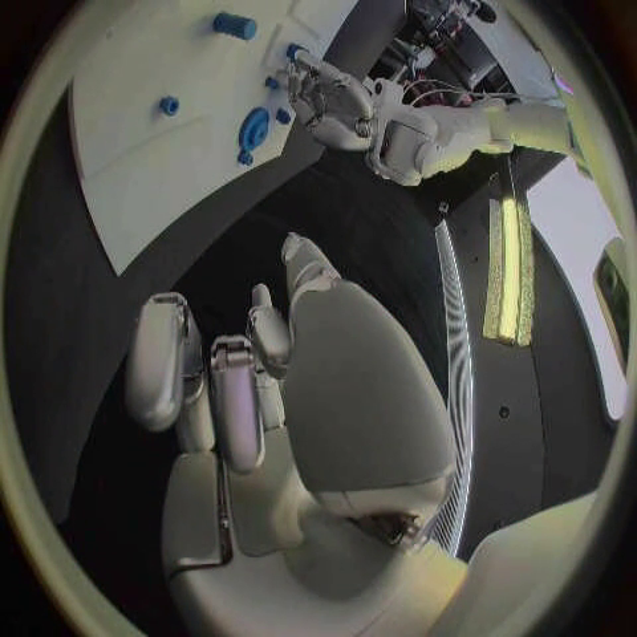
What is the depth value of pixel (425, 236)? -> 79.1 inches
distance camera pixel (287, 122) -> 9.8 inches
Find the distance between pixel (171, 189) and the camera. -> 6.0 inches
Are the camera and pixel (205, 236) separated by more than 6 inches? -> yes
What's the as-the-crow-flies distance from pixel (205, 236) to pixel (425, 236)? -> 98.9 inches
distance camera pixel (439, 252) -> 83.2 inches
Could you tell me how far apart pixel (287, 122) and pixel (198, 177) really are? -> 7.2 inches
